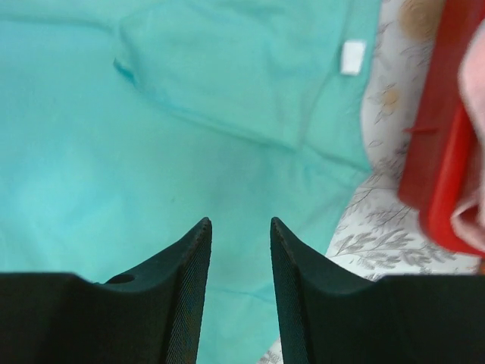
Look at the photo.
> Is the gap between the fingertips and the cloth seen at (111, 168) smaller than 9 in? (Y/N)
Y
